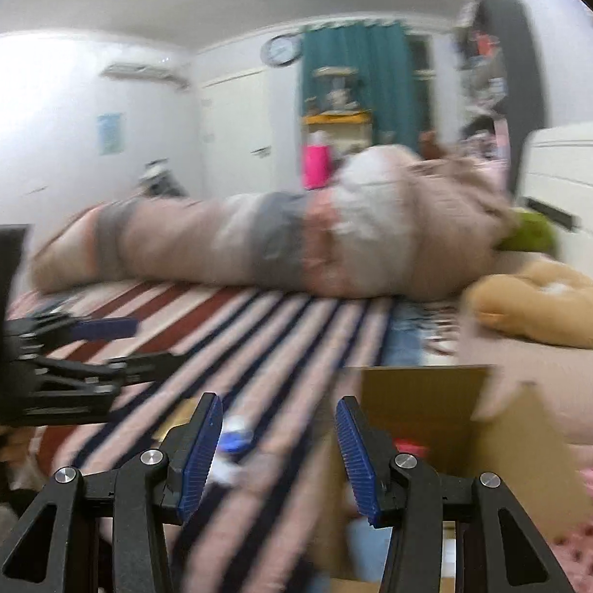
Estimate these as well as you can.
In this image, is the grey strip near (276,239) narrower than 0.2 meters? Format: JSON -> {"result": true}
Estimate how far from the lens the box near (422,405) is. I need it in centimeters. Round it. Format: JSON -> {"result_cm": 25}
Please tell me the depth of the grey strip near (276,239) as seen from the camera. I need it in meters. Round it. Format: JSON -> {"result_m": 0.71}
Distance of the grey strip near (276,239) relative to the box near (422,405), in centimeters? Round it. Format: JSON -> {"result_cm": 56}
